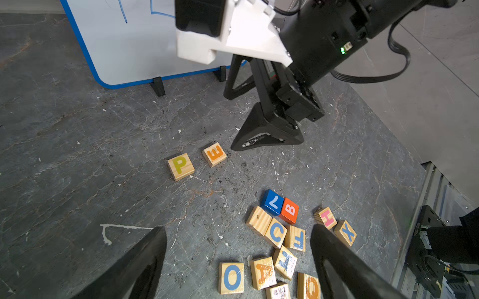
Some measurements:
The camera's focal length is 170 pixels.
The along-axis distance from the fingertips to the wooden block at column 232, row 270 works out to 5.9 centimetres.
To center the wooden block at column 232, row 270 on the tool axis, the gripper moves 0.9 centimetres to the left and 14.4 centimetres down.
